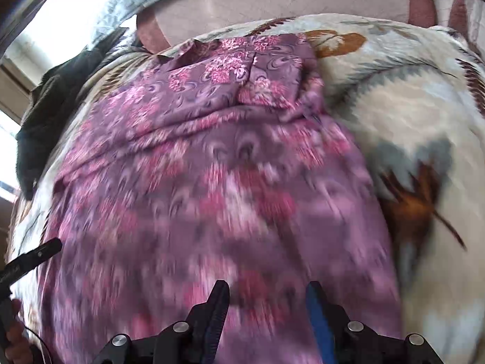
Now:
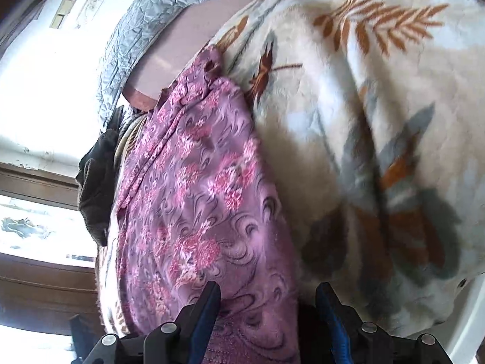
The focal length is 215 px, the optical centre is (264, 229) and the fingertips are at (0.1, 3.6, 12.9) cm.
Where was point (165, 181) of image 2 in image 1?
[151, 219]
